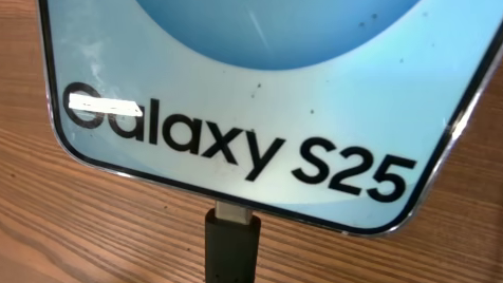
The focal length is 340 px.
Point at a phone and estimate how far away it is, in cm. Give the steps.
Position in the image: (284, 104)
Edges: (51, 116), (469, 116)
Apparent span = 469 - 51 = 418 px
True span ≈ 7.3 cm
Depth = focal length * true span / apparent span = 340 * 7.3 / 418 = 5.9 cm
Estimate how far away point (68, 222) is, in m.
0.360
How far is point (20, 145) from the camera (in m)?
0.373
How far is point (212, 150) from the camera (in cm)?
6.3
